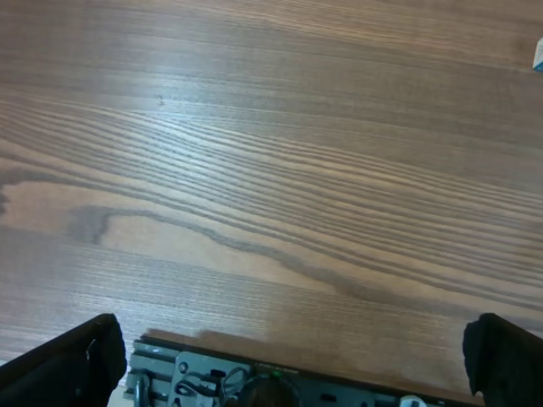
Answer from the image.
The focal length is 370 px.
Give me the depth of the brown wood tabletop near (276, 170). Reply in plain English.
Estimated at 393 mm.
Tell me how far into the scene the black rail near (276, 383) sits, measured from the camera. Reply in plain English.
349 mm from the camera.
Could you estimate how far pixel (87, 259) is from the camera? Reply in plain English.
The depth is 414 mm.
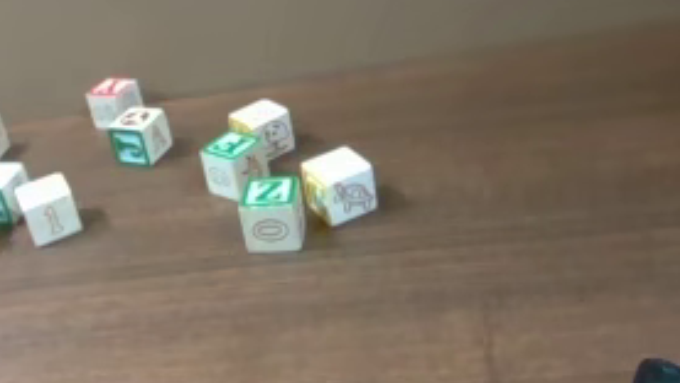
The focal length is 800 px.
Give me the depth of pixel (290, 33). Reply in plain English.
Estimated at 610 mm.
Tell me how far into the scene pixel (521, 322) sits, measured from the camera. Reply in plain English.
373 mm from the camera.
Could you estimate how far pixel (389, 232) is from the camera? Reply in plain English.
The depth is 442 mm.
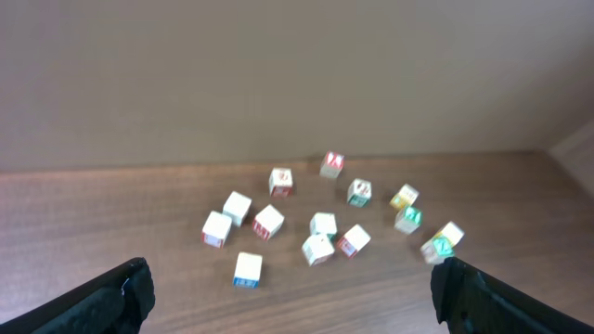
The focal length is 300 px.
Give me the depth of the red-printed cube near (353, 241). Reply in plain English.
Estimated at 430 mm.
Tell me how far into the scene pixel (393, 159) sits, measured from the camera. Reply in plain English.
617 mm from the camera.
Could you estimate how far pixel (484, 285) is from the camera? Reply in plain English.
The depth is 76 mm.
